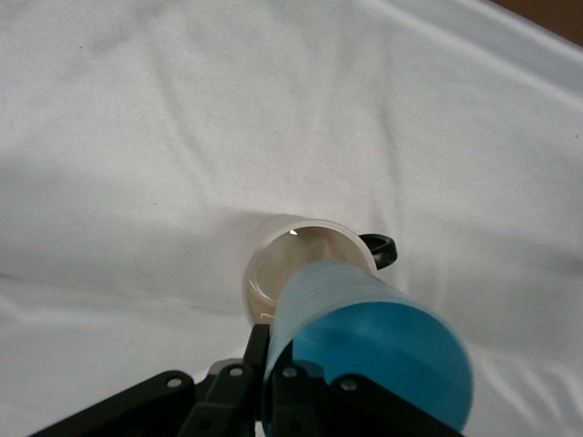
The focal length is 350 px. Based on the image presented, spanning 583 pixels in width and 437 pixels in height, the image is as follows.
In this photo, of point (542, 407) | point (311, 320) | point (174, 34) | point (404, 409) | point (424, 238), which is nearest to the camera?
point (404, 409)

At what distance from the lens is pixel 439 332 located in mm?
153

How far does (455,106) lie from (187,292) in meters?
0.306

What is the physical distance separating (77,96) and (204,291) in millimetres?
186

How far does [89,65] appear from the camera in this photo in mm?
272

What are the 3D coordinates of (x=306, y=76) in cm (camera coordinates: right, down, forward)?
(1.1, -12.8, 30.8)

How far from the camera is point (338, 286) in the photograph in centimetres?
14.7

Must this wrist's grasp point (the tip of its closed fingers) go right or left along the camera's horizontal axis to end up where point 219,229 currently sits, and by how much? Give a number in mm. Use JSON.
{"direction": "left", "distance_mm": 54}

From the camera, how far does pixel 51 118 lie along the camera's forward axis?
0.888 feet

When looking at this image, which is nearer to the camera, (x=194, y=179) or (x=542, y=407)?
(x=194, y=179)

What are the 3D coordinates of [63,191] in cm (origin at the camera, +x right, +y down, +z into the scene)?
(-18.3, -2.4, 27.8)

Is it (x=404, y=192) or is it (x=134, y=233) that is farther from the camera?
(x=404, y=192)

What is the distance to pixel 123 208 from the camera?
0.289 metres

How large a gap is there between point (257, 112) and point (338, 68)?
0.274 ft

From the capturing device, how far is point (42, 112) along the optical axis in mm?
269

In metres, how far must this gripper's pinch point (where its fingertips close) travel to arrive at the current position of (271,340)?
0.029

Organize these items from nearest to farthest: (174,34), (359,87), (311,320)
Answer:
(311,320)
(174,34)
(359,87)

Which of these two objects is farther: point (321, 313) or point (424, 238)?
point (424, 238)

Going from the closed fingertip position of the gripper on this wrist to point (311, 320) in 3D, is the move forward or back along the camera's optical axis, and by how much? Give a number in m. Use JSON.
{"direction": "back", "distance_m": 0.040}

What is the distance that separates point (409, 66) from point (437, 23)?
0.164 ft

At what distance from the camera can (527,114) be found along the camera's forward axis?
359mm

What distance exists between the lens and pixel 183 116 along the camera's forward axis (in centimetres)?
29.1

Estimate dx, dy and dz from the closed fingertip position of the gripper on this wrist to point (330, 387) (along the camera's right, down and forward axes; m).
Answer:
(0.022, -0.010, -0.053)

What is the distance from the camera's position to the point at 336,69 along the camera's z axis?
313 millimetres

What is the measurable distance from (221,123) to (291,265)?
0.444 feet

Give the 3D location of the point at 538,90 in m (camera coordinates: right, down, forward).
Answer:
(0.251, -0.135, 0.359)

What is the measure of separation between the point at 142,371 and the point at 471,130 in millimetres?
381
